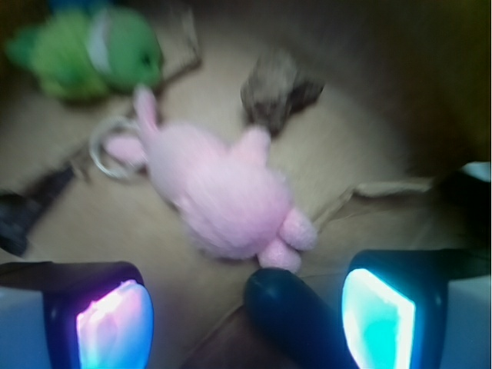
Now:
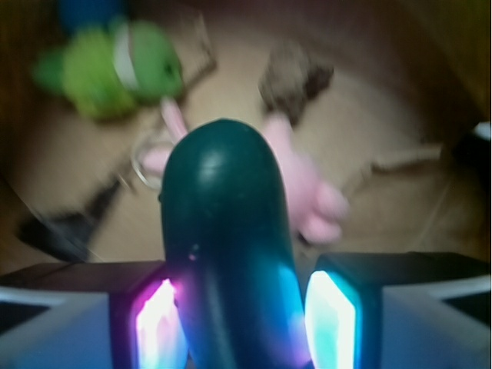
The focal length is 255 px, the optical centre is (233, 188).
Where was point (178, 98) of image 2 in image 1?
[156, 91]
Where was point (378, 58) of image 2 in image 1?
[371, 79]
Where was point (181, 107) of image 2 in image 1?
[157, 100]
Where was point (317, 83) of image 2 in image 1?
[304, 96]
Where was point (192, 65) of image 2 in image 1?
[175, 60]
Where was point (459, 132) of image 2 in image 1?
[448, 167]
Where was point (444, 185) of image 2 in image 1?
[427, 222]
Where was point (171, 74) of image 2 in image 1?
[149, 65]
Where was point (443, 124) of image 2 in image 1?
[432, 157]
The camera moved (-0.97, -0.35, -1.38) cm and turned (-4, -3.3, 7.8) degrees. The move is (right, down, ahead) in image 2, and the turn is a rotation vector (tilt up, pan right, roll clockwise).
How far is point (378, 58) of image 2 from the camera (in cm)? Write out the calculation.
Same point in image 1: (371, 79)
Lens distortion: too large to triangulate
Depth ≈ 12.9 cm
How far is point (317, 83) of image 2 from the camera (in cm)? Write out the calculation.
Same point in image 1: (304, 96)
Lens distortion: small
With the camera's turn undone = (304, 96) rotated by (4, 3.3, -7.8) degrees = (307, 63)
Parallax in y = 63 − 83 = -20 px
Pixels from centre = 63 − 188 = -125 px
Depth = (focal length × move down − pixels from centre × move ahead) ÷ parallax = (255 × (-0.35) − (-125) × (-1.38)) ÷ (-20) = (-89.25 − 172.5) ÷ (-20) = -261.75 ÷ (-20) = 13.1 cm
